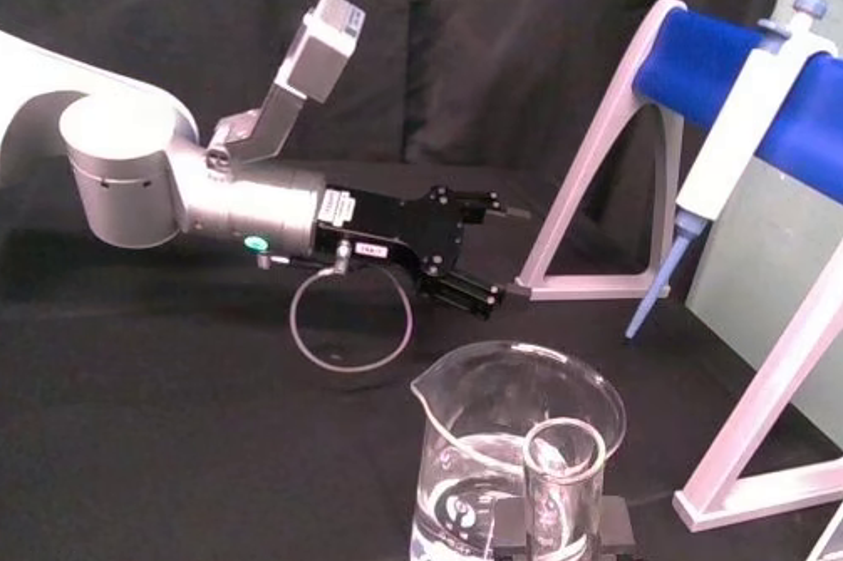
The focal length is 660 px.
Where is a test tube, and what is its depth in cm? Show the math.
Pixel: (565, 454)
Edge pixels: (527, 535), (597, 535)
Size in the image = 597 - 527 = 70 px
Physical size ≈ 1.5 cm
Distance from the camera = focal length · physical size / size in the image = 660 · 1.5 / 70 = 14.1 cm
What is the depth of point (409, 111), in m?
0.852
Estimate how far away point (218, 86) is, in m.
0.771
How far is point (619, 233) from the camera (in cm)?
102.4
